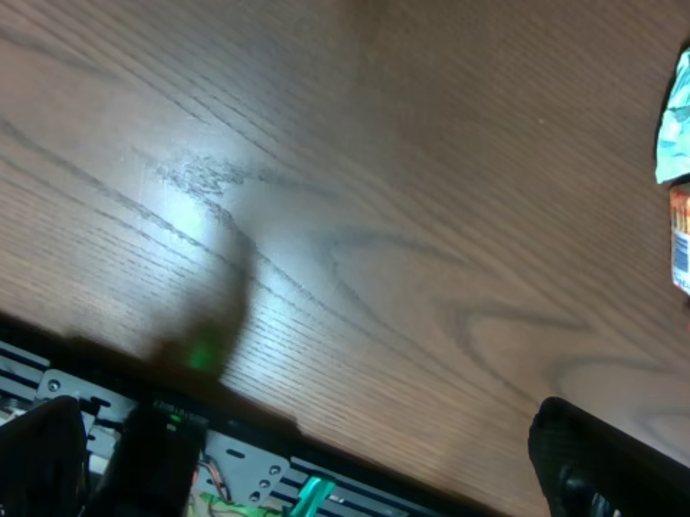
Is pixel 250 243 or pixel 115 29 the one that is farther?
pixel 250 243

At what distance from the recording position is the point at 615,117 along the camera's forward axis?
0.949 ft

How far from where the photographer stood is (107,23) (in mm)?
248

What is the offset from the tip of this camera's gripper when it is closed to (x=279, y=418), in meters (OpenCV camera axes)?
(-0.046, 0.100, 0.291)

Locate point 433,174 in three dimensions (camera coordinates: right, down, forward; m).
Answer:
(0.055, -0.053, 0.299)

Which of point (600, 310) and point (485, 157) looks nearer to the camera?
point (485, 157)

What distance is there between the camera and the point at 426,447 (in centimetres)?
40.8

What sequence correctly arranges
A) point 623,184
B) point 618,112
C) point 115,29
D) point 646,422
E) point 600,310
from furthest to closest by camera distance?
point 646,422, point 600,310, point 623,184, point 618,112, point 115,29

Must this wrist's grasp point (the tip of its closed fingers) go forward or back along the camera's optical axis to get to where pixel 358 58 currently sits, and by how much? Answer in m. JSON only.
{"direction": "forward", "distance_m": 0.171}

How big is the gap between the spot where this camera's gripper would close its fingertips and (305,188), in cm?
21.9

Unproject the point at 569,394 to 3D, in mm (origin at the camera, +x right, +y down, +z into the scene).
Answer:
(179, 109, 387)

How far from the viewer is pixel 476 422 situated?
397mm

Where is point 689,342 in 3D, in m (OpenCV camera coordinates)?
(0.256, 0.063, 0.369)

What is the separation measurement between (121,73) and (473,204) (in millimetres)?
230

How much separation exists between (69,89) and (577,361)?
40.0 cm

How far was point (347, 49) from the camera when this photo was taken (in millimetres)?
263

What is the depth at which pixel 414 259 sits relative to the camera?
32.5cm

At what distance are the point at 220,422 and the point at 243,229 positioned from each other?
0.161 metres

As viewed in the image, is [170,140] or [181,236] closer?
[170,140]

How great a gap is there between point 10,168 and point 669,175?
1.336 feet

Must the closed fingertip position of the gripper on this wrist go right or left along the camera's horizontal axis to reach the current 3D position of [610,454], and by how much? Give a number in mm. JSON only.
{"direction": "right", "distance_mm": 50}

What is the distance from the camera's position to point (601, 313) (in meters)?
0.353

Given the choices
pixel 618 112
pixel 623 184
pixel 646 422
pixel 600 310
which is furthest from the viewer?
pixel 646 422

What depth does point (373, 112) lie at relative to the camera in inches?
11.01

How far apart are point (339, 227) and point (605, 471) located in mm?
246

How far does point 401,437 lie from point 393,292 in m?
0.144

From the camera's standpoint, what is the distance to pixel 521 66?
27.3 centimetres
